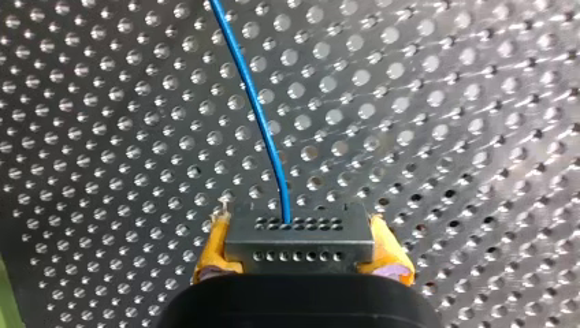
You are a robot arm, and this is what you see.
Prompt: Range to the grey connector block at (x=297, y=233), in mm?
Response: about 116 millimetres

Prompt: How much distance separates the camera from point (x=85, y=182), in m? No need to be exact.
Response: about 0.30 metres

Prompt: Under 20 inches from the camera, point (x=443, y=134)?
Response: yes

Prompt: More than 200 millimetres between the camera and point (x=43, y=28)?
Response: yes

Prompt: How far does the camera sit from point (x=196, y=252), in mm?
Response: about 292 millimetres

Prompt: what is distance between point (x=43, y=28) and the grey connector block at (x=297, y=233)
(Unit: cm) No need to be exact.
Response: about 26 centimetres

